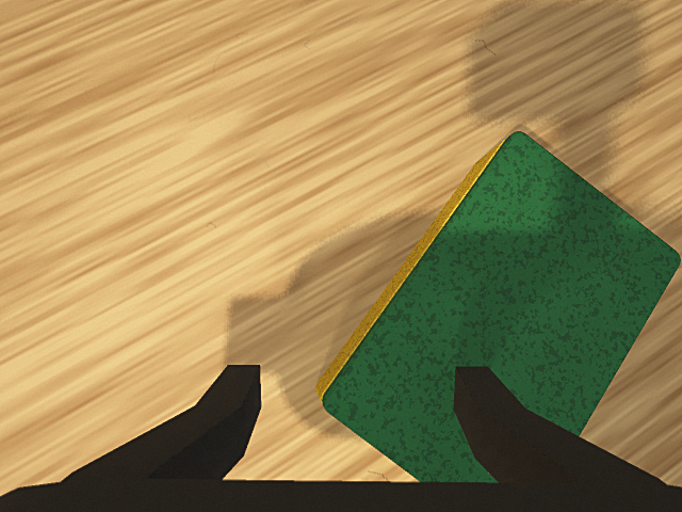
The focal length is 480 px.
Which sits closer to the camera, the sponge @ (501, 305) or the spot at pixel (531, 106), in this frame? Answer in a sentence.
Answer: The sponge @ (501, 305) is closer to the camera.
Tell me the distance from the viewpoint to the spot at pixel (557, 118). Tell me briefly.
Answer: Somewhere near 195 mm.
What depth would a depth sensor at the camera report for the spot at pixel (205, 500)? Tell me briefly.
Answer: Somewhere near 47 mm.
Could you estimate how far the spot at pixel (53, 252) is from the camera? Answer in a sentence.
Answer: The spot at pixel (53, 252) sits about 163 mm away.
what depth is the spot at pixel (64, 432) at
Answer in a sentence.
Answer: I'd say 157 mm.
